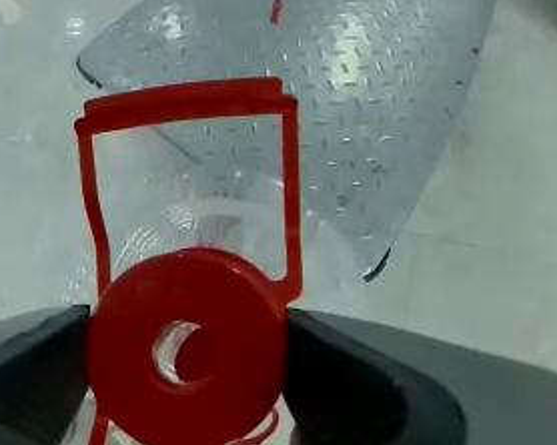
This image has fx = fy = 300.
Estimate how far from the lens pixel [15, 7] is.
Answer:
about 643 millimetres
Estimate how far from the lens pixel [153, 13] is.
Answer:
about 477 millimetres
Estimate how far from the lens pixel [125, 77] is.
Answer:
about 446 millimetres
